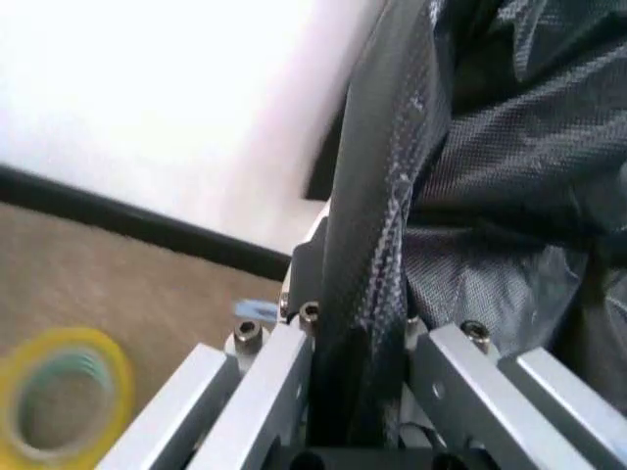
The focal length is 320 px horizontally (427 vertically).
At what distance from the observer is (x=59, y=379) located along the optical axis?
1.160 ft

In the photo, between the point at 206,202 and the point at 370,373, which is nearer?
the point at 370,373

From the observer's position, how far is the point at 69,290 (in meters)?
0.40

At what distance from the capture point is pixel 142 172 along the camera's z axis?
41.0 cm

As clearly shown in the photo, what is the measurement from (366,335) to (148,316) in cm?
43.7

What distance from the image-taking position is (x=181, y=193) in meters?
0.44

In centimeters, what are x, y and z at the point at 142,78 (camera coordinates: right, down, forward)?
(-17.8, -12.6, 33.2)

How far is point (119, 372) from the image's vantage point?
14.10 inches

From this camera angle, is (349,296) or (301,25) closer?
(349,296)

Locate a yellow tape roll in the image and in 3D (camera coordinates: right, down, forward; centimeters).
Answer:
[64, 401], at (-27.4, 13.7, 34.9)

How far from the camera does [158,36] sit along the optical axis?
0.31m

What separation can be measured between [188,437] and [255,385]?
16 mm

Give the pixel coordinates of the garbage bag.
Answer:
(376, 225)

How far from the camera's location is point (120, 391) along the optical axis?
35.1 cm

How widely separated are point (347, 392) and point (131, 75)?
351mm

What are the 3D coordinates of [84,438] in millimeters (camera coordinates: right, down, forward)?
(-232, 154, 322)

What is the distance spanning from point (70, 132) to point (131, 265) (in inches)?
6.18

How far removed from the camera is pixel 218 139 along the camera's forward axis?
390mm
